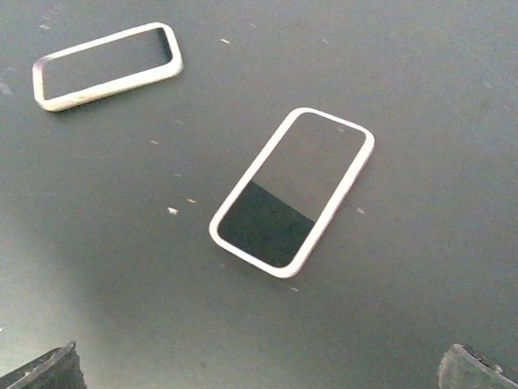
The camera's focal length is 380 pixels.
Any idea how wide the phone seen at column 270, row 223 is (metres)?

Approx. 0.081 m

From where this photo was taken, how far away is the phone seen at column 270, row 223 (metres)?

Approx. 0.295 m

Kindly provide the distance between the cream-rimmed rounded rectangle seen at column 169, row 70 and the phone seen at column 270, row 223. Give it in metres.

Approx. 0.211 m

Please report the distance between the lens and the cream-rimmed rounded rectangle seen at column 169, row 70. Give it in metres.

Approx. 0.390 m

